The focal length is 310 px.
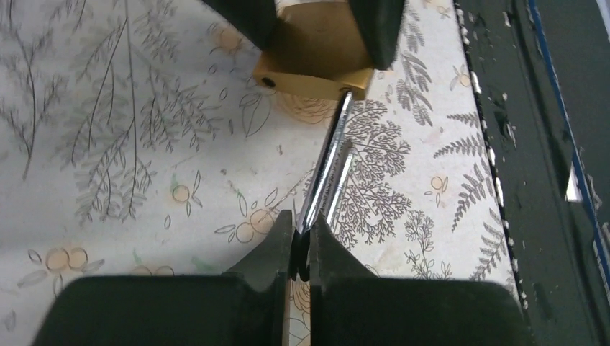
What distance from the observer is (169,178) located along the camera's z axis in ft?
0.500

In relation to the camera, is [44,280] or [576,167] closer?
[44,280]

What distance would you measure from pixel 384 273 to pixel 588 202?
0.474 feet

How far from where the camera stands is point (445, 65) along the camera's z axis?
0.646ft

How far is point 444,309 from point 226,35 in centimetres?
18.0

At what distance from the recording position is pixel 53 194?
0.464 feet

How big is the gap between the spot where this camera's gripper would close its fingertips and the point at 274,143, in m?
0.043

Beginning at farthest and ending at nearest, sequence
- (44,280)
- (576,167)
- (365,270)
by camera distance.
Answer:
(576,167), (44,280), (365,270)

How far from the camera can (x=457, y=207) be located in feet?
0.582

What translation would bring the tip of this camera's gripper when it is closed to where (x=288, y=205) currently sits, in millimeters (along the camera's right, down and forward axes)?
(-7, -4, 11)

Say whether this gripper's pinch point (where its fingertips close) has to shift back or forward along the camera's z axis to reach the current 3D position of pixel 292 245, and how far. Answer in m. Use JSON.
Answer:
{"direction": "back", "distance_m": 0.043}

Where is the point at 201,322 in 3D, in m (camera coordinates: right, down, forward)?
(-0.011, 0.015, 0.031)

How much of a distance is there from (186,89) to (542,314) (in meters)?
0.233

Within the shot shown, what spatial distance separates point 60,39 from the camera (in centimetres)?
15.7

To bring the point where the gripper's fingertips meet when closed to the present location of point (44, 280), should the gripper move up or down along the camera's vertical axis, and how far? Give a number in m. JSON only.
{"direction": "down", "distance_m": 0.027}

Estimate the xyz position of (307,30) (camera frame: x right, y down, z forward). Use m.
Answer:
(0.000, -0.069, 0.146)

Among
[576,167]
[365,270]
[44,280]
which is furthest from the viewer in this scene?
[576,167]

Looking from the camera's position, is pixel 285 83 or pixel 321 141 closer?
pixel 285 83

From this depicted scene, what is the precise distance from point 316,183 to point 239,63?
0.301ft

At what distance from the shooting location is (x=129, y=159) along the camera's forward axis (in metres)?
0.151

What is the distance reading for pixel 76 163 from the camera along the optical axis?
146 millimetres

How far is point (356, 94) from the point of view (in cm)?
13.4

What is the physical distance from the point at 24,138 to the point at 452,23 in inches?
9.97

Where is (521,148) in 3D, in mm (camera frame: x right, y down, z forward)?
(136, -17, 194)

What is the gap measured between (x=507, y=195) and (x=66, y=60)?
255 millimetres

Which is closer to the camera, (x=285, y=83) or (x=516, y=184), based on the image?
(x=285, y=83)

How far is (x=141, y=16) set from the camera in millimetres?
167
